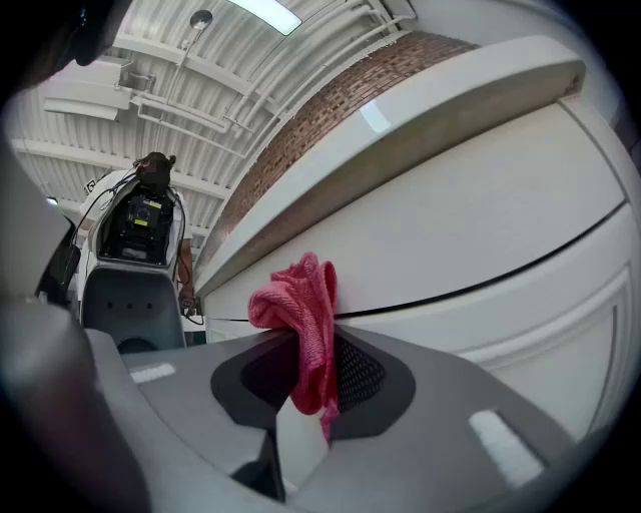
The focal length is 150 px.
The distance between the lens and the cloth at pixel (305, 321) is 9.2 cm.
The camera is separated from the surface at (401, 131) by 7.4 cm.
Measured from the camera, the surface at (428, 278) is 8.8 cm away.
